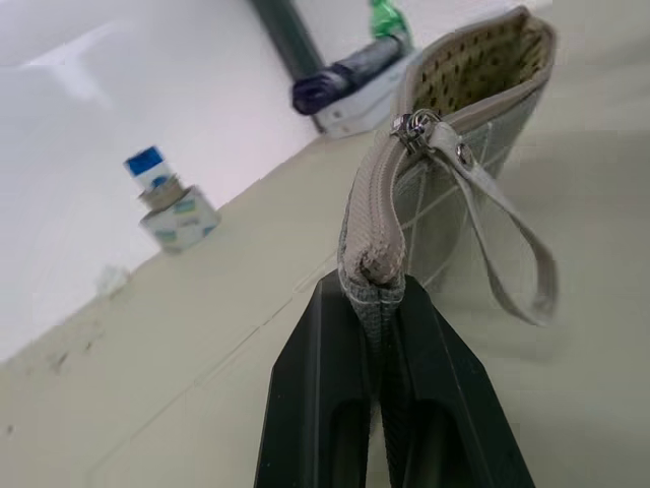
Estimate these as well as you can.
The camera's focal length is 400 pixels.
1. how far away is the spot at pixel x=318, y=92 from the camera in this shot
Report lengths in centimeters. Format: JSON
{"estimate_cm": 55.1}
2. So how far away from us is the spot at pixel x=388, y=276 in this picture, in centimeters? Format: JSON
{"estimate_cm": 7.0}
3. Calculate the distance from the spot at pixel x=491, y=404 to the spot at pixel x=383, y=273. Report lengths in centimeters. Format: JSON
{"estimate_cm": 2.6}
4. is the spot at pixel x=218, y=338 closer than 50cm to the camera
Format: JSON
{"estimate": true}
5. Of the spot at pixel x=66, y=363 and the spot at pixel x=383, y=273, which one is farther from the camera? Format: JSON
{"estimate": "spot at pixel x=66, y=363"}
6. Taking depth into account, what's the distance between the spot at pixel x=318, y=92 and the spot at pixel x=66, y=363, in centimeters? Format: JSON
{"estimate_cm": 44.5}
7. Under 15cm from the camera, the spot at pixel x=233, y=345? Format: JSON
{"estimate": false}
